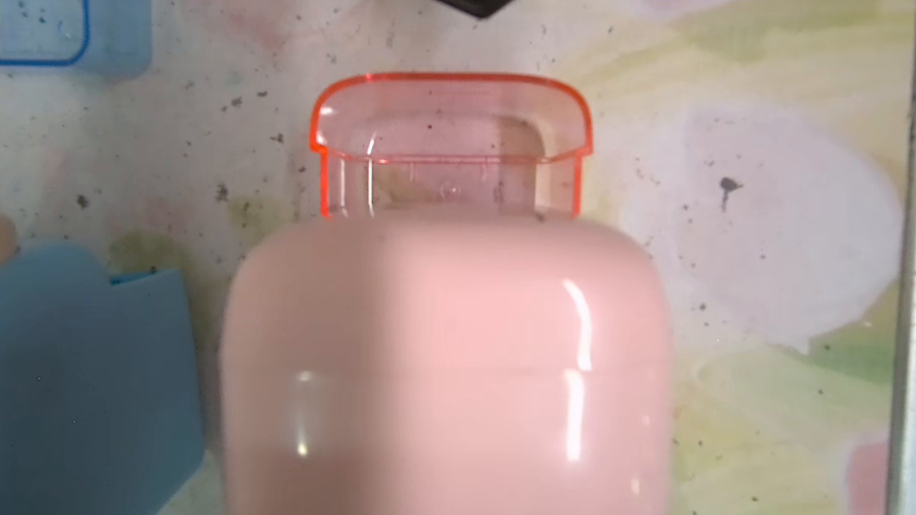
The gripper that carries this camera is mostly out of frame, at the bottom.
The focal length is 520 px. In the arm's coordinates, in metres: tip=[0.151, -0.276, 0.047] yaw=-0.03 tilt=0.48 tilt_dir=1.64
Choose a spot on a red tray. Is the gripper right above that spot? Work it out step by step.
Red tray: at (449, 143)
Going straight down, the gripper lands at: (457, 410)
Offset right in the picture ≈ -0.002 m
Offset up in the picture ≈ 0.065 m
Picture right, in the arm's axes = (cos(yaw), sin(yaw)) = (cos(-0.03), sin(-0.03)) = (1.000, -0.030)
Picture up, in the arm's axes = (-sin(yaw), cos(yaw)) = (0.030, 1.000)
Move = offset right × picture right + offset up × picture up = -0.002 × (1.000, -0.030) + 0.065 × (0.030, 1.000) = (0.000, 0.065) m
Goal = tip + move = (0.151, -0.276) + (0.000, 0.065) = (0.151, -0.211) m
Length of the move = √(0.000² + 0.065²) = 0.065 m
Lined up (within 0.02 m)? 0.065 ≥ 0.02, so no
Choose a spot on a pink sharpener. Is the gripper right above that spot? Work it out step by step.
Pink sharpener: at (445, 433)
Going straight down, the gripper lands at: (457, 410)
Offset right in the picture ≈ 0.001 m
Offset up in the picture ≈ 0.027 m (as if seen from straight overhead; perspective puts the point's pixel below the landing spot)
Picture right, in the arm's axes = (cos(yaw), sin(yaw)) = (cos(-0.03), sin(-0.03)) = (1.000, -0.030)
Picture up, in the arm's axes = (-sin(yaw), cos(yaw)) = (0.030, 1.000)
Move = offset right × picture right + offset up × picture up = 0.001 × (1.000, -0.030) + 0.027 × (0.030, 1.000) = (0.002, 0.027) m
Goal = tip + move = (0.151, -0.276) + (0.002, 0.027) = (0.153, -0.249) m
Length of the move = √(0.002² + 0.027²) = 0.027 m
Lined up (within 0.02 m)? 0.027 ≥ 0.02, so no
